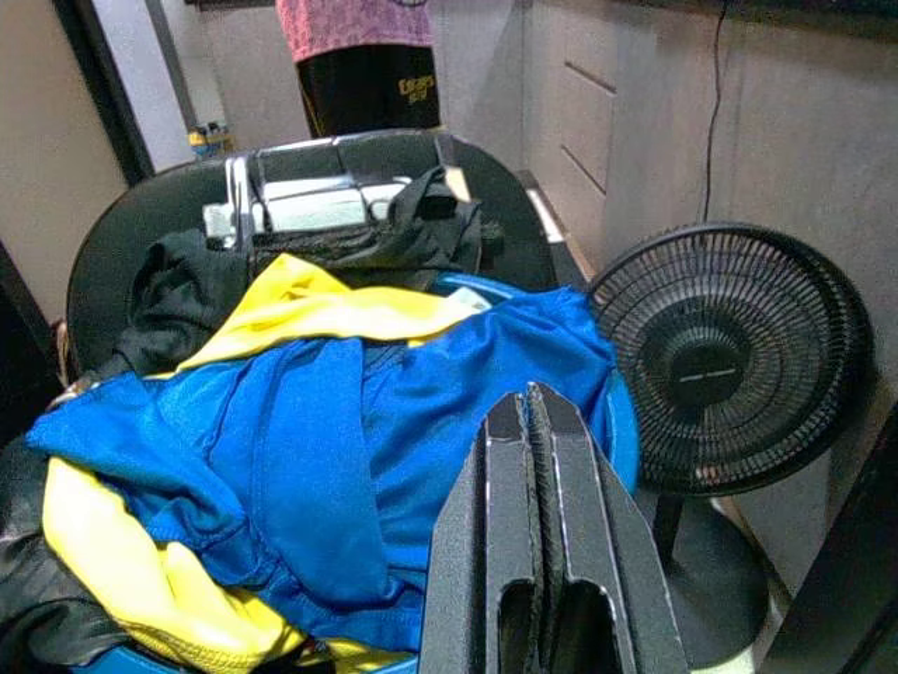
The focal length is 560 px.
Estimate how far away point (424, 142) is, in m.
0.483
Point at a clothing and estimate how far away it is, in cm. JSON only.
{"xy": [319, 27], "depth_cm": 102.7}
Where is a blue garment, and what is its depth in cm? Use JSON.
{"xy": [300, 464], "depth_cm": 27.4}
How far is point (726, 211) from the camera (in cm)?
82.6
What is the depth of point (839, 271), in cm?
55.2
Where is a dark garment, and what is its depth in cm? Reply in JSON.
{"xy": [51, 618], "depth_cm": 21.2}
